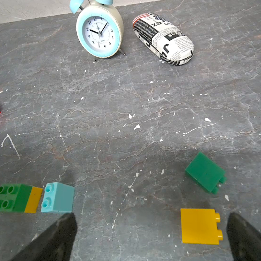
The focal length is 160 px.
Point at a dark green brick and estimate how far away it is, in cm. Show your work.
Pixel: (203, 171)
Edges: (198, 184), (215, 163)
Apparent size = sqrt((215 - 198)^2 + (184 - 163)^2) = 27 px
Actual size ≈ 3.3 cm
Depth = focal length * actual size / apparent size = 160 * 3.3 / 27 = 19.6 cm
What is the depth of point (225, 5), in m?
0.361
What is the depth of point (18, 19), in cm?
53.0
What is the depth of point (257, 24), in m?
0.317
